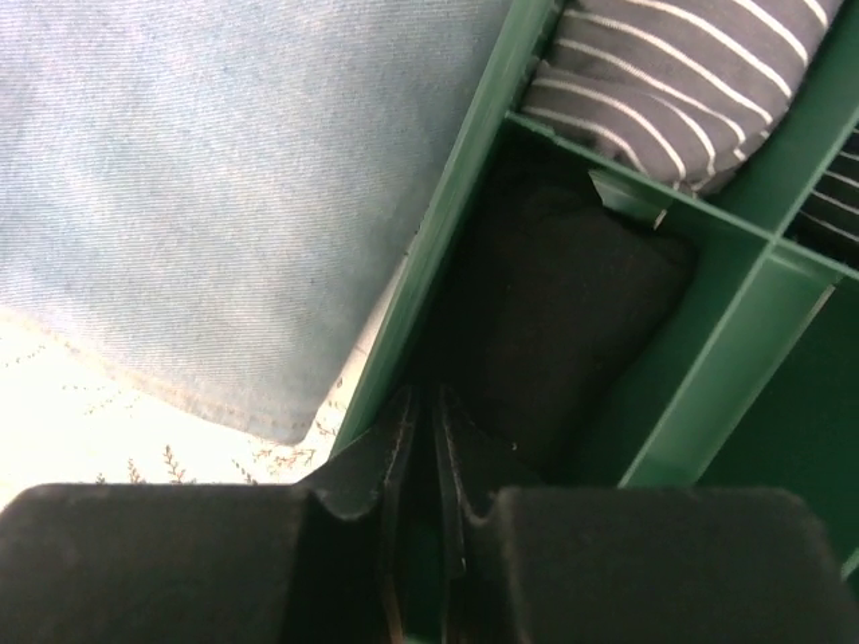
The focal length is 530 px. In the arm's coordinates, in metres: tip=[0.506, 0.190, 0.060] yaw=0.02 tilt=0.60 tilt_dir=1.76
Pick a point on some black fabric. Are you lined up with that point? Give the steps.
Black fabric: at (559, 291)
Where the gripper would land if lowered vertically: (426, 390)
Gap right in the image: about 0.036 m
Gap up in the image: about 0.031 m
Image right, in the arm's axes = (cos(yaw), sin(yaw)) = (cos(0.02), sin(0.02)) = (1.000, 0.020)
Image up, in the arm's axes = (-sin(yaw), cos(yaw)) = (-0.020, 1.000)
Move = gap right * image right + gap up * image up = 0.036 * (1.000, 0.020) + 0.031 * (-0.020, 1.000) = (0.035, 0.032) m
Goal = tip + move = (0.506, 0.190) + (0.035, 0.032) = (0.541, 0.222) m
Length of the move = sqrt(0.035^2 + 0.032^2) = 0.047 m
Lined up (within 0.02 m)? 0.047 >= 0.02, so no
